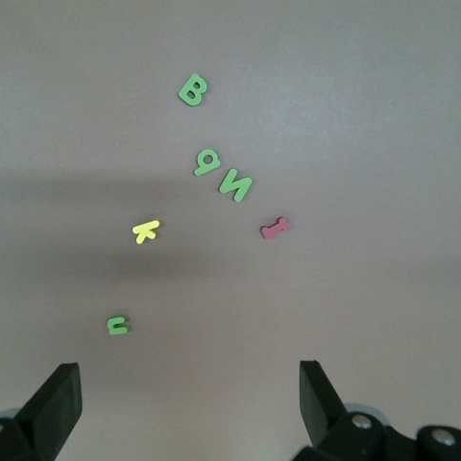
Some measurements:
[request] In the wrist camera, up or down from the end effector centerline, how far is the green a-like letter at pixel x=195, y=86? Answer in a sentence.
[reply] Moving 19.4 centimetres up aligns it.
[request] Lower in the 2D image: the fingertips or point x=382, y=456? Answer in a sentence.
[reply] In the 2D image, point x=382, y=456 appears lower than the fingertips.
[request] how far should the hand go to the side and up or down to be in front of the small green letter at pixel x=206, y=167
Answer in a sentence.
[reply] It needs 0.3 centimetres right and 10.3 centimetres up.
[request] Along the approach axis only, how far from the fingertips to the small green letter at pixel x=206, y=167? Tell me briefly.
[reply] Still 28.9 centimetres.
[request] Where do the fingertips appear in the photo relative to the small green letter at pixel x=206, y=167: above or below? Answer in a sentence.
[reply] In the photo, the fingertips are below the small green letter at pixel x=206, y=167.
